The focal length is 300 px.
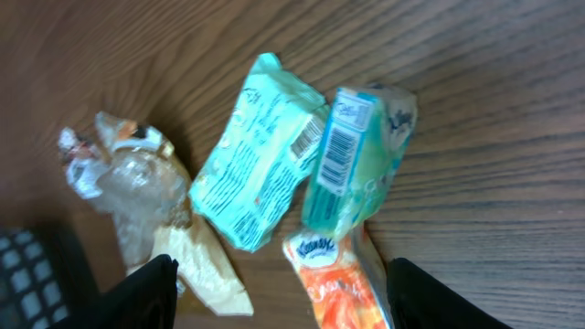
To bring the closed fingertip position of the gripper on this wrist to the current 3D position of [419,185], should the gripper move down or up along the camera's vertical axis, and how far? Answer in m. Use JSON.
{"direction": "up", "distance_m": 0.022}

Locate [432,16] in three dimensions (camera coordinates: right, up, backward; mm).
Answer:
(72, 74, -148)

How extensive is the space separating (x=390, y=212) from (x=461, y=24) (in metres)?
0.108

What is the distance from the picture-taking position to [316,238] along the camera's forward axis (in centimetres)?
18.1

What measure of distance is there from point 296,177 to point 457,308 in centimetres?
12.2

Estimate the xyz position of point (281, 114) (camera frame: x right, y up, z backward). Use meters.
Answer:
(-0.005, 0.029, -0.180)

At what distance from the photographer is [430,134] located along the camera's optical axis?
0.529 ft

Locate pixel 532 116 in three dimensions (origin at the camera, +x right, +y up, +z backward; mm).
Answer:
(113, 22, -137)

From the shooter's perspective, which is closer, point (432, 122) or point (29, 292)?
point (432, 122)

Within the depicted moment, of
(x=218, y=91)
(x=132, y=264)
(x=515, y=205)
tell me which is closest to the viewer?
(x=515, y=205)

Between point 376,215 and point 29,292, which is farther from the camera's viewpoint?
point 29,292

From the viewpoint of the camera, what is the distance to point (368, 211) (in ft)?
0.495

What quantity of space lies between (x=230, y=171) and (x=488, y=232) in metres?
0.158

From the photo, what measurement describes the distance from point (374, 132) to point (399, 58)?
6.2cm

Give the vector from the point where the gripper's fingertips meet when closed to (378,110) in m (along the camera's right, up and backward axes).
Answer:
(0.036, 0.056, -0.026)

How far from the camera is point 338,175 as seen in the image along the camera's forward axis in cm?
13.8

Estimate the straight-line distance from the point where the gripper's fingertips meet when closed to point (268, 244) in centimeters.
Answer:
15.1

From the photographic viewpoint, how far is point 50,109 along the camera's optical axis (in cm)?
37.5

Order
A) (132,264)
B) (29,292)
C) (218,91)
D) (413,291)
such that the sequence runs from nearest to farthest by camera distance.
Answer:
(413,291), (218,91), (132,264), (29,292)

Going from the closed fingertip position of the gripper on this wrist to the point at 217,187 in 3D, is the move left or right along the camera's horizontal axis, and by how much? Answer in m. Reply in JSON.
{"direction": "left", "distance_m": 0.051}

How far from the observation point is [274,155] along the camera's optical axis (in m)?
0.188

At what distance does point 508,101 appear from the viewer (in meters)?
0.140

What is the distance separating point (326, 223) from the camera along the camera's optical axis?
5.84 inches

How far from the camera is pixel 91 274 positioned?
0.436m

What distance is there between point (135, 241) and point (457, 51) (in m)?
0.291

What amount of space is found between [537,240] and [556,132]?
5.5cm
